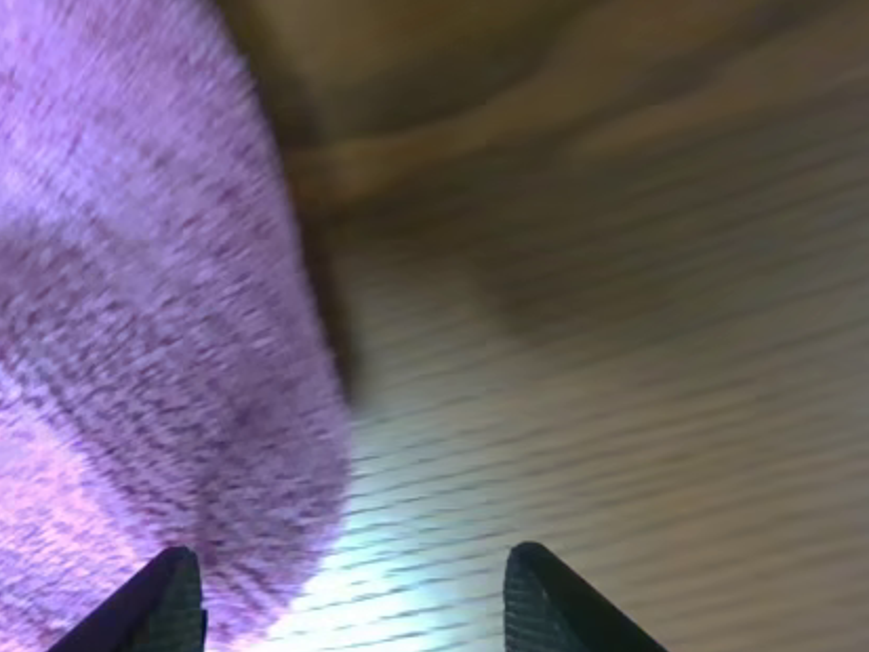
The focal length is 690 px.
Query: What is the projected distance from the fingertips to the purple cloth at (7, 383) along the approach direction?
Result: 3.0cm.
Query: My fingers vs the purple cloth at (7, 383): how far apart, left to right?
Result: 5.7cm left.
